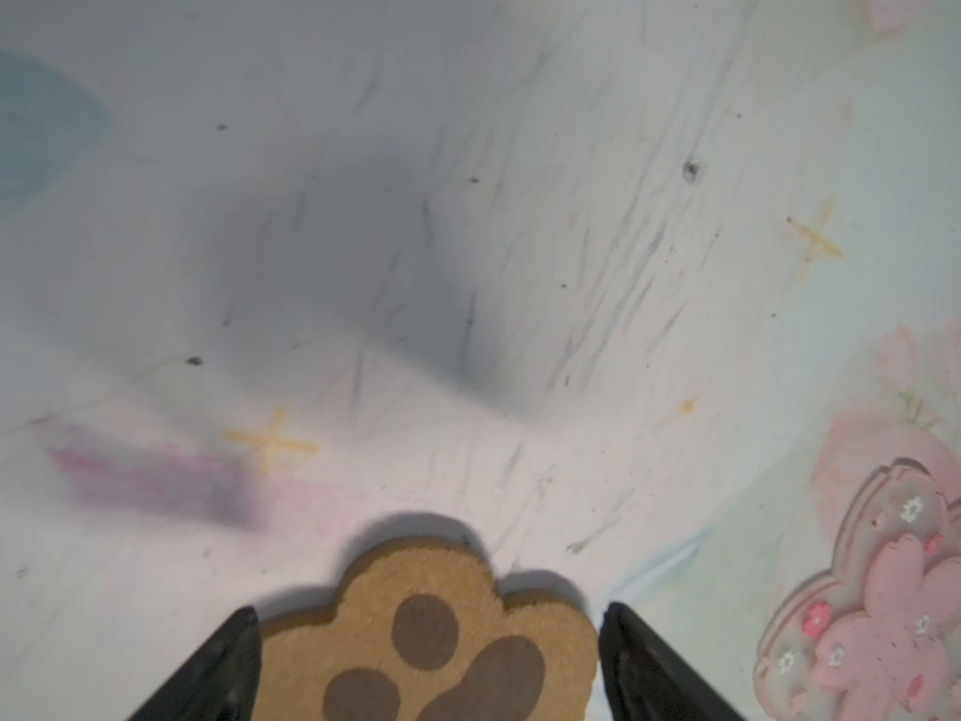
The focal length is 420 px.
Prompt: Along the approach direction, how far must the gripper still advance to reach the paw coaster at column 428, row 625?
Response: The paw coaster at column 428, row 625: 1.9 cm.

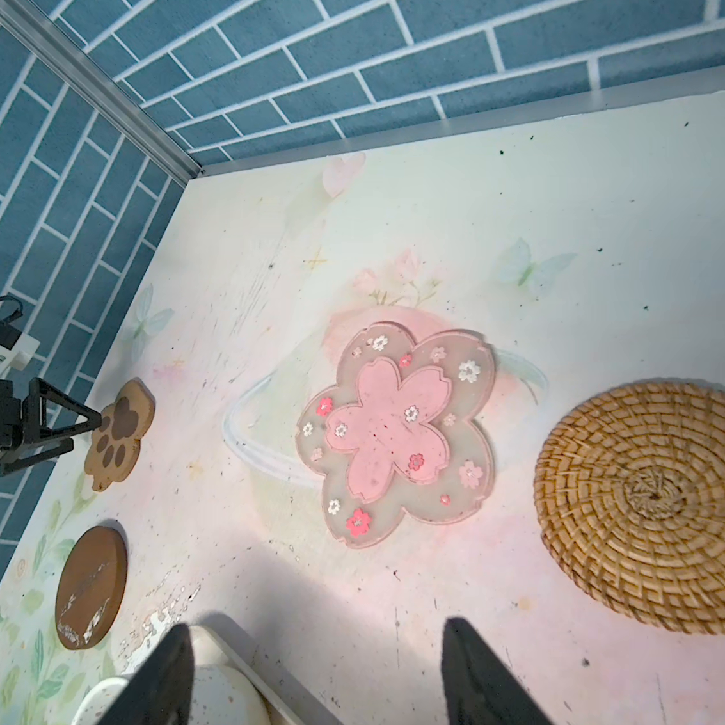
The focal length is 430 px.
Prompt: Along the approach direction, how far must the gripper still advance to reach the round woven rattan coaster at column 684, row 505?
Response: The round woven rattan coaster at column 684, row 505: 9.5 cm.

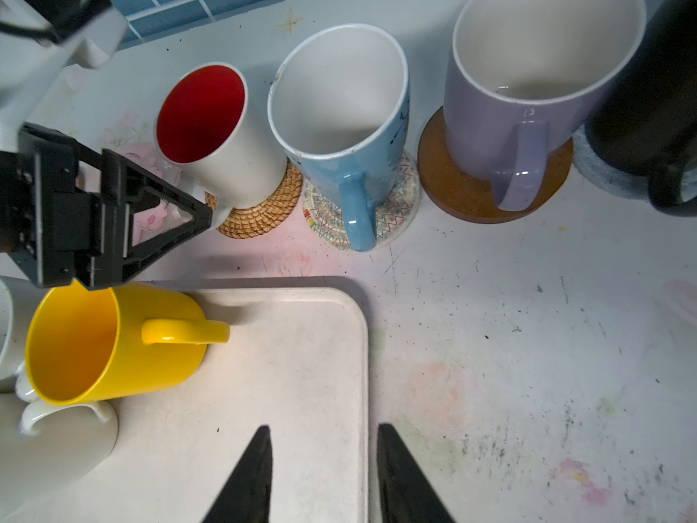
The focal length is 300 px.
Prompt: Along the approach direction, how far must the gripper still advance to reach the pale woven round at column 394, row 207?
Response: The pale woven round at column 394, row 207: 18.8 cm.

